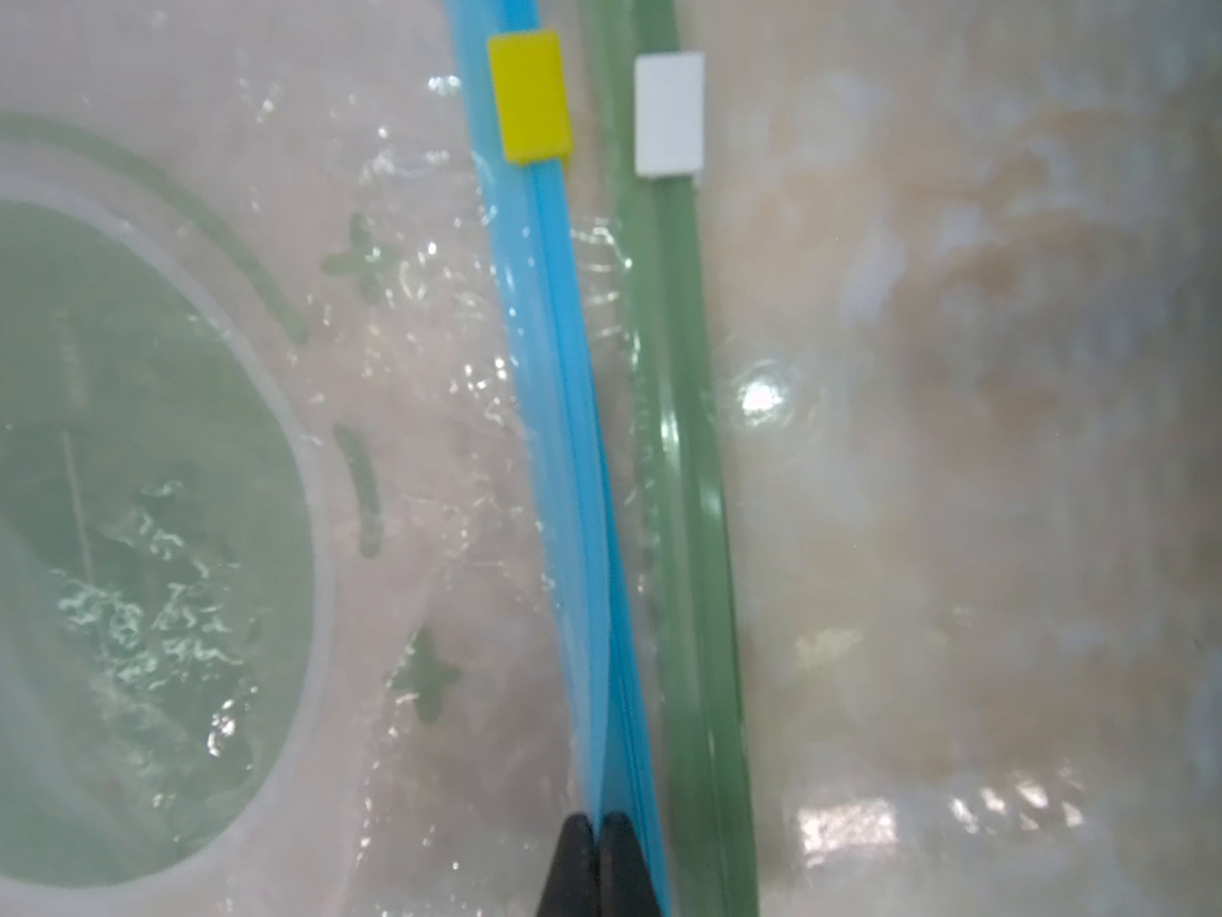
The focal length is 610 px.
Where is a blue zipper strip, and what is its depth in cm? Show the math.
Pixel: (592, 663)
Opposite edges: (529, 454), (603, 443)
Size in pixels = √((603 − 529)² + (454 − 443)²) = 75 px
Actual size ≈ 1.1 cm
Distance from the camera = focal length × actual size / size in pixels = 610 × 1.1 / 75 = 8.9 cm
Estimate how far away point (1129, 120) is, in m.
0.08
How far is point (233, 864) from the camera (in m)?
0.10
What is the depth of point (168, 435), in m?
0.10
